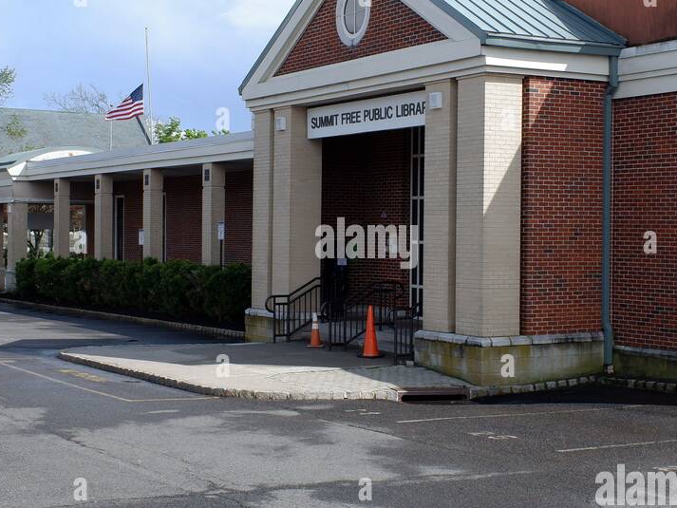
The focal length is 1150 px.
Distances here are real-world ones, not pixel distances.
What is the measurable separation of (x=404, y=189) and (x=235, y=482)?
1426 centimetres

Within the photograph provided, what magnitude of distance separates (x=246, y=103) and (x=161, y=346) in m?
5.21

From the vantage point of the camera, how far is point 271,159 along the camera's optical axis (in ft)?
75.1

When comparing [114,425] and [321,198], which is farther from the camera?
[321,198]

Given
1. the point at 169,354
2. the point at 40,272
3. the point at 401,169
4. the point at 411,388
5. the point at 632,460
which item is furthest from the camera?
the point at 40,272

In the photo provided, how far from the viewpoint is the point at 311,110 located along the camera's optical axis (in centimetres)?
2212

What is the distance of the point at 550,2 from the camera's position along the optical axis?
19.4 m

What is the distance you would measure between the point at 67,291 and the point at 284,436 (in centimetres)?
2438

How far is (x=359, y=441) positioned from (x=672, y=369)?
6.65 meters

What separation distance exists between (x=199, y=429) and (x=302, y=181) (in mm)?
9988

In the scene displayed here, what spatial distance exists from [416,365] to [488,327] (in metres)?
1.74

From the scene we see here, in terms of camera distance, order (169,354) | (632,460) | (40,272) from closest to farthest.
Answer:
1. (632,460)
2. (169,354)
3. (40,272)

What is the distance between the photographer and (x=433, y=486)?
995 centimetres

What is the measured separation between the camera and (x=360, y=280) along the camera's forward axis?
24.8 m

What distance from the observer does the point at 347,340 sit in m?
20.8

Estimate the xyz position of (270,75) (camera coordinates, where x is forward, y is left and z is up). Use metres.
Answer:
(22.87, 1.34, 3.51)

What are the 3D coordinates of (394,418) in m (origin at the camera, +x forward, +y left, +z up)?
(14.08, -0.69, -2.02)

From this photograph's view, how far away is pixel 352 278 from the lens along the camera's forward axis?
81.6 ft

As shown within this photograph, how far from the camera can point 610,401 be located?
15813 mm

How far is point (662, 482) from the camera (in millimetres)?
10035

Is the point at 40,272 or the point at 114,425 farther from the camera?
the point at 40,272

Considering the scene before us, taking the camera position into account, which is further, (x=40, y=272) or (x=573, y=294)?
(x=40, y=272)

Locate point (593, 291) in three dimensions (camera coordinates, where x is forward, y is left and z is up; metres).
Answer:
(18.05, -4.02, -0.58)
